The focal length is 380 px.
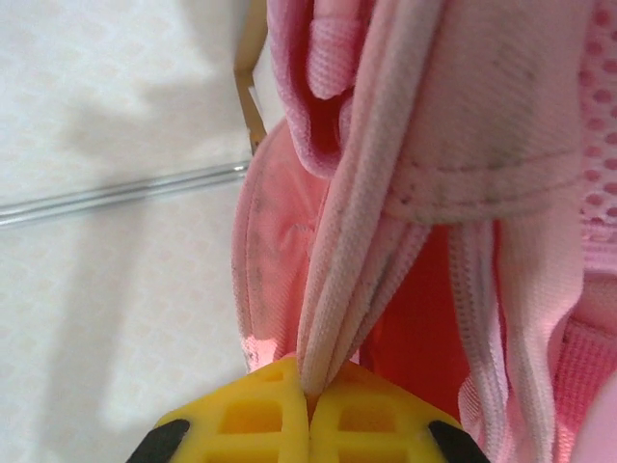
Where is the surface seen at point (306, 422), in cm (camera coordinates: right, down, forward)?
(0.0, 3.1, 6.3)

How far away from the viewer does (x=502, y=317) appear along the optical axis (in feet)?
0.257

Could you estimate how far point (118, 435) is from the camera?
2.151 ft

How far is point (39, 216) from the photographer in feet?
2.388

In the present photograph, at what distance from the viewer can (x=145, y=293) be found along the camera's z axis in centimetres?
74.5

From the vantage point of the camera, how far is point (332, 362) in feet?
0.235

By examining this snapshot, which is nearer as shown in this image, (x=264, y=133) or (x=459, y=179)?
(x=459, y=179)

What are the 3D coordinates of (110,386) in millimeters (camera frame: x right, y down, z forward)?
(-357, 273, 678)

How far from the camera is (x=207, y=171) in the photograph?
83.7cm

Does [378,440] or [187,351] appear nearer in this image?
[378,440]

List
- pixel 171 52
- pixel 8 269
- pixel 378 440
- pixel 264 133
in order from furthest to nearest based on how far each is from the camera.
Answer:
pixel 8 269 > pixel 264 133 > pixel 171 52 > pixel 378 440

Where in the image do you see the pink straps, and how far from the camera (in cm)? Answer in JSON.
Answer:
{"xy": [337, 289], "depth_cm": 6.6}

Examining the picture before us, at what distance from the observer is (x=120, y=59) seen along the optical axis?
47.8cm

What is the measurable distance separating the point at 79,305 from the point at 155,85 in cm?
43.9

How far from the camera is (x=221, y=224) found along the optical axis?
0.833 metres

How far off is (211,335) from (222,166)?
1.197 feet

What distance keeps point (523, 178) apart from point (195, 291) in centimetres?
76.7

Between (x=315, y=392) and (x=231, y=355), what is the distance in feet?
2.380
